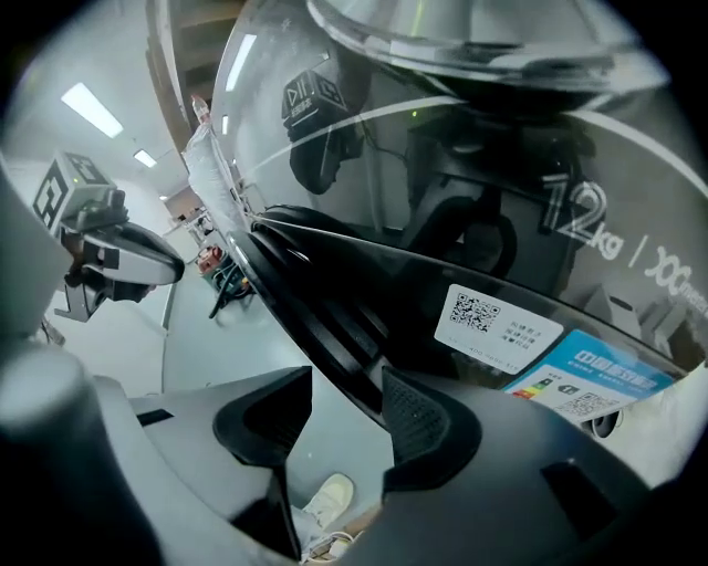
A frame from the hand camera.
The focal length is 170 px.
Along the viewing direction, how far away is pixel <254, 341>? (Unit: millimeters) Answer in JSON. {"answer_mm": 925}
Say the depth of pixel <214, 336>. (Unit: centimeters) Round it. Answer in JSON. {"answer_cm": 103}
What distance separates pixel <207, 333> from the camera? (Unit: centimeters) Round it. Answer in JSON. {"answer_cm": 106}
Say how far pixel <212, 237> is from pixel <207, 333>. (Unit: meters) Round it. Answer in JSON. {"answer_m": 3.15}
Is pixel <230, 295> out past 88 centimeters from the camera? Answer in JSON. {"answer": true}
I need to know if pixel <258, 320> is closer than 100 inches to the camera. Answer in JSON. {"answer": true}
